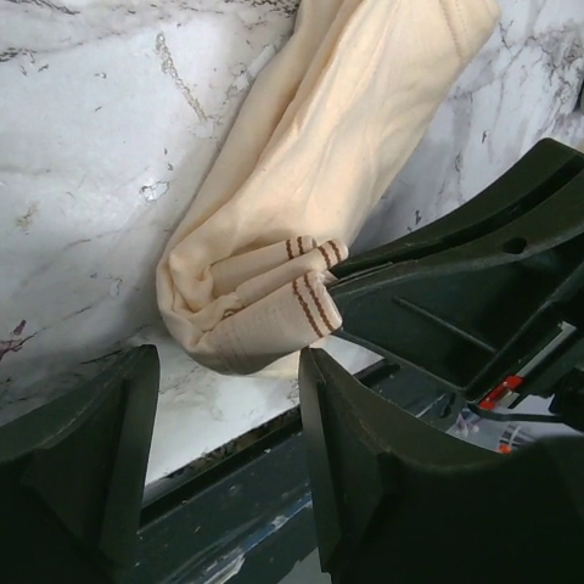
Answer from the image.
How far is the pale beige cloth underwear from my fingertips?
Options: 0.028 meters | 0.049 meters | 0.086 meters | 0.016 meters
Answer: 0.086 meters
